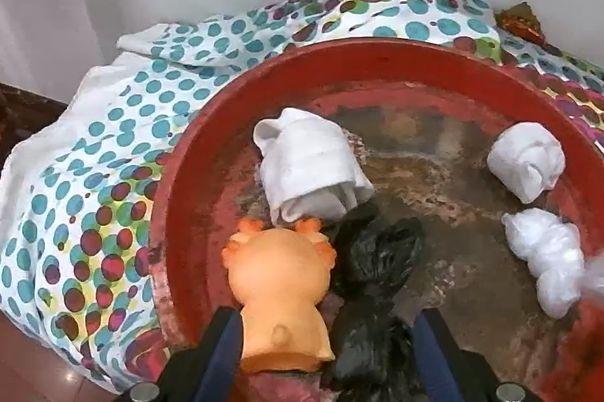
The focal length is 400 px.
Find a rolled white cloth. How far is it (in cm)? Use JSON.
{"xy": [308, 166], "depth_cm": 21.3}
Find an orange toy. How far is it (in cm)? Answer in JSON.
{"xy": [279, 293], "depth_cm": 18.3}
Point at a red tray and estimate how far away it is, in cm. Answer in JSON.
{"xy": [178, 176], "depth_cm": 21.7}
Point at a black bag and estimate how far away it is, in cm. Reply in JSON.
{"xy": [373, 332], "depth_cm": 18.5}
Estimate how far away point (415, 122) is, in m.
0.303
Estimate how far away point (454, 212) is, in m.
0.263
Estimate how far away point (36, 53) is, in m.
0.791
